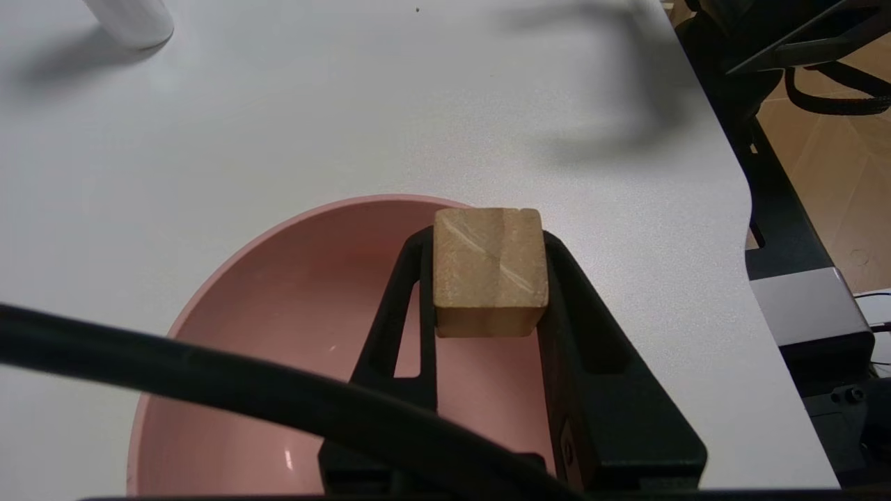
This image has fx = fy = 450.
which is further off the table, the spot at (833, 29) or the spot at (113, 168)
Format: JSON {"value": "spot at (833, 29)"}
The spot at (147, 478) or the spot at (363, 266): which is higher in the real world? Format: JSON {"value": "spot at (147, 478)"}
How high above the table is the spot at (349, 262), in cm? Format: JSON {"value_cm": 4.5}
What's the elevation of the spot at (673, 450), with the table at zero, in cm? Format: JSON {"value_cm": 13.2}
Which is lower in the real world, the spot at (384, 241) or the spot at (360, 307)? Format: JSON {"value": "spot at (360, 307)"}
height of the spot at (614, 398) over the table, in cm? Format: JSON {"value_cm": 12.5}
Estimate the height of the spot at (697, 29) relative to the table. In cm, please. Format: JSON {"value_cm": 0.0}
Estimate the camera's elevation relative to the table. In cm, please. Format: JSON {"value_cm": 21.6}
